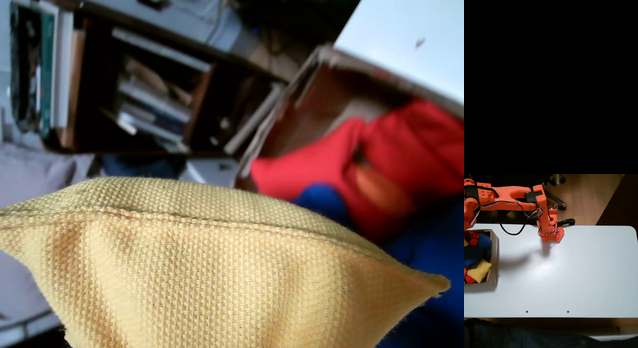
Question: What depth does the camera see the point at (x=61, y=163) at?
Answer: The depth is 73.6 cm.

